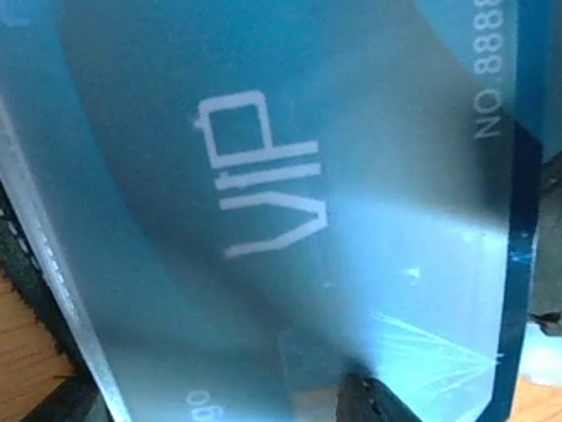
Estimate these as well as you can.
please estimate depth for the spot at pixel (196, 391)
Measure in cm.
9.4 centimetres
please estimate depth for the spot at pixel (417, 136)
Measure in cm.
7.7 centimetres
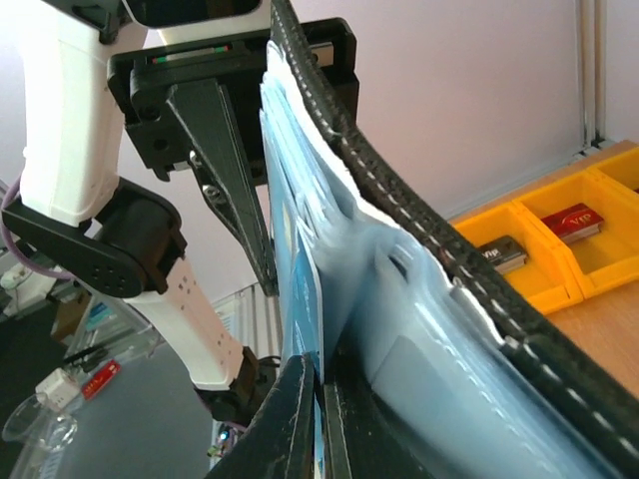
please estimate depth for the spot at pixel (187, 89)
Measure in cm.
14.1 centimetres
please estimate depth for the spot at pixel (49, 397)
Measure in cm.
80.2 centimetres
